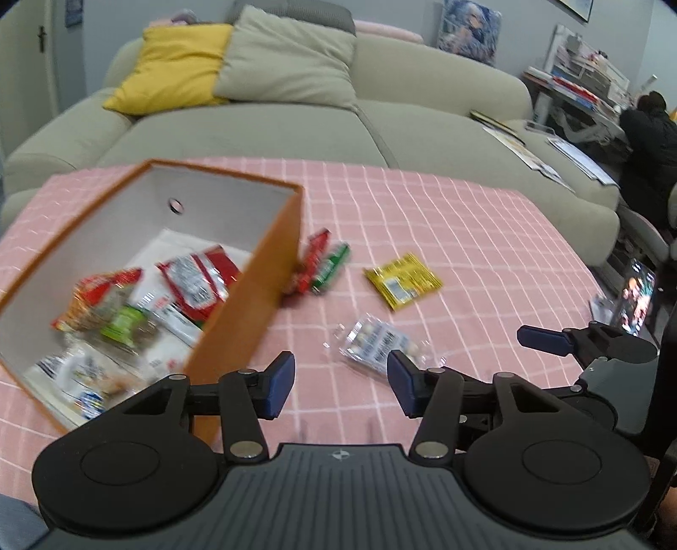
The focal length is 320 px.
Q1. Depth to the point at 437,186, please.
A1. approx. 588 mm

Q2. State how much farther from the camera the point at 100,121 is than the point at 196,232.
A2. approx. 225 mm

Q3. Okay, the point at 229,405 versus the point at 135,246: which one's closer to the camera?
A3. the point at 229,405

